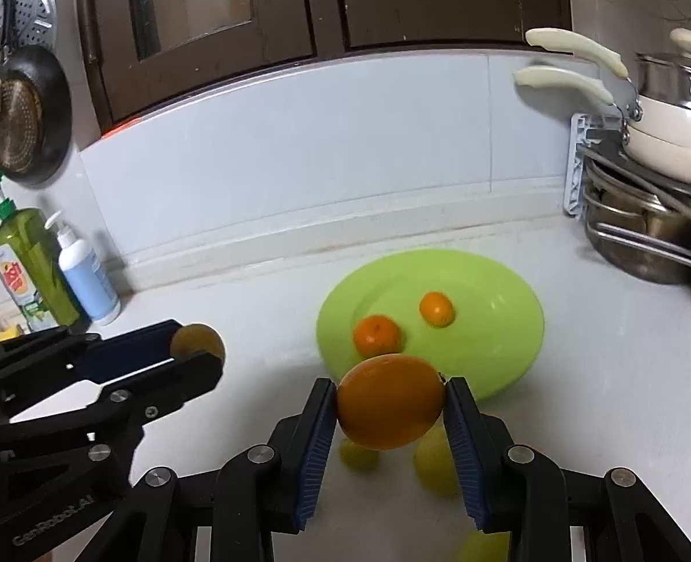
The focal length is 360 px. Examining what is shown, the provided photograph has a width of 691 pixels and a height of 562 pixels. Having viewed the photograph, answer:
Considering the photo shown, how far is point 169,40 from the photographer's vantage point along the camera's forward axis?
39.7 cm

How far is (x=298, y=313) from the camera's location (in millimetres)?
406

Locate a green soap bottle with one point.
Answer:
(33, 270)

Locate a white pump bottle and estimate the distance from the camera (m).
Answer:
(85, 274), 0.419 m

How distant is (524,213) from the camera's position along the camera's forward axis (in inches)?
19.03

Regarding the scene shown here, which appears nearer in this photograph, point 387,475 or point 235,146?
point 387,475

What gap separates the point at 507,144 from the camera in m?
0.438

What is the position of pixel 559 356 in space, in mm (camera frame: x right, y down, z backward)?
(197, 71, -280)

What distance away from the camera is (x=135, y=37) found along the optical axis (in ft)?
1.233

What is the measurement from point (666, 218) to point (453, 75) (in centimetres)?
31.4

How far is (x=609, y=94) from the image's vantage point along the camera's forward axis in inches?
11.69

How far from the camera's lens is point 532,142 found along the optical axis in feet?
1.421

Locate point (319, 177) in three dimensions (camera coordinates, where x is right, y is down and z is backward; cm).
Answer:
(-3.7, -13.9, -46.3)

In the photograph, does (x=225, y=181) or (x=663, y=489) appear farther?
(x=225, y=181)

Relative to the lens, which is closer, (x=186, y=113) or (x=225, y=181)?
(x=186, y=113)

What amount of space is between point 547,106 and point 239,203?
45.9 centimetres

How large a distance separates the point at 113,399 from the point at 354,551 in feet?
0.612

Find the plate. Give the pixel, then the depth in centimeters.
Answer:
(494, 298), 35.0 centimeters

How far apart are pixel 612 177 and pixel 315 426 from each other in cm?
41.7

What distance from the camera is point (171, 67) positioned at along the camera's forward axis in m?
0.412
